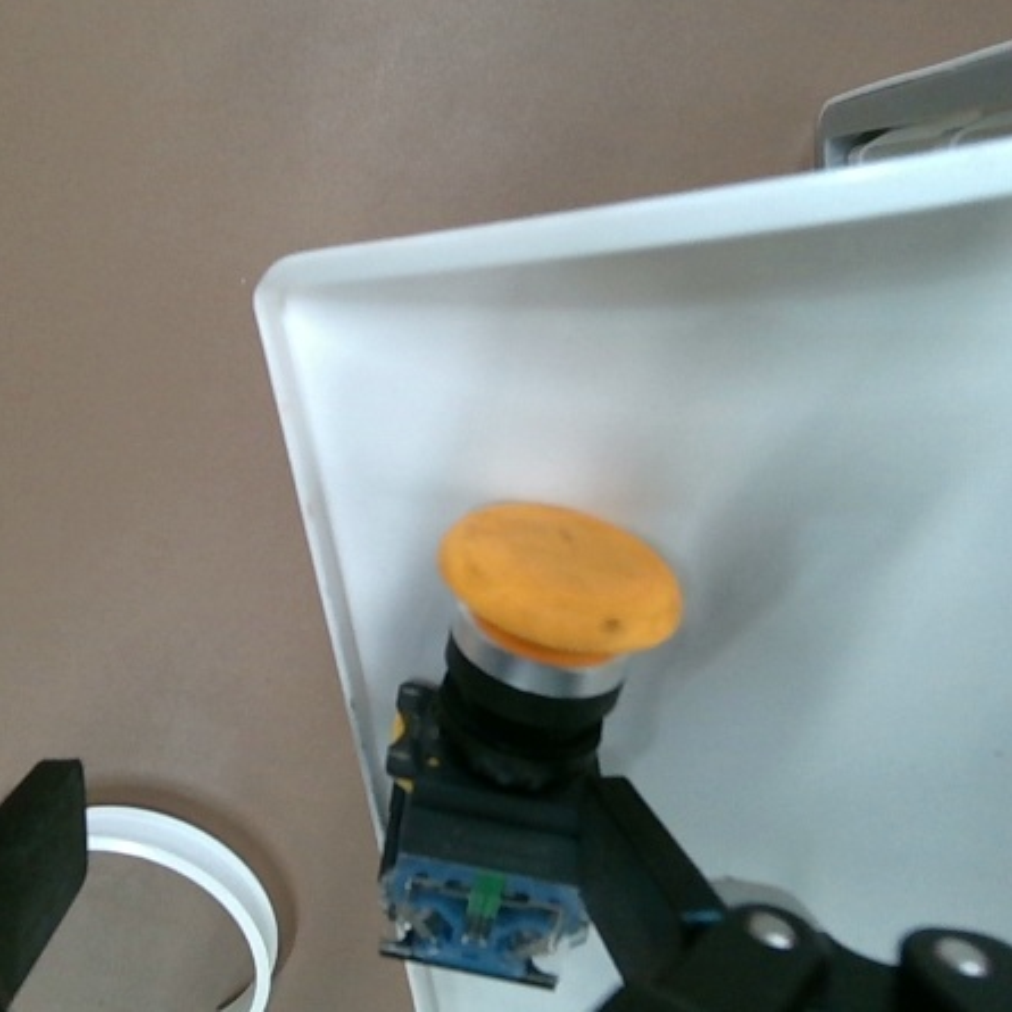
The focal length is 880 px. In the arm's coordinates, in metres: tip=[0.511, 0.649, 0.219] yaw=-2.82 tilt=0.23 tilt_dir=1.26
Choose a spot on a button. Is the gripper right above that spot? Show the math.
Button: at (556, 590)
Going straight down, the gripper lands at: (355, 750)
Gap right in the picture ≈ 0.037 m
Gap up in the picture ≈ 0.046 m
Picture right, in the arm's axes = (cos(yaw), sin(yaw)) = (cos(-2.82), sin(-2.82)) = (-0.949, -0.316)
Picture up, in the arm's axes = (-sin(yaw), cos(yaw)) = (0.316, -0.949)
Move = gap right × picture right + gap up × picture up = 0.037 × (-0.949, -0.316) + 0.046 × (0.316, -0.949) = (-0.021, -0.055) m
Target = tip + move = (0.511, 0.649) + (-0.021, -0.055) = (0.490, 0.594) m
Length of the move = √((-0.021)² + (-0.055)²) = 0.059 m
Lined up (within 0.02 m)? 0.059 ≥ 0.02, so no
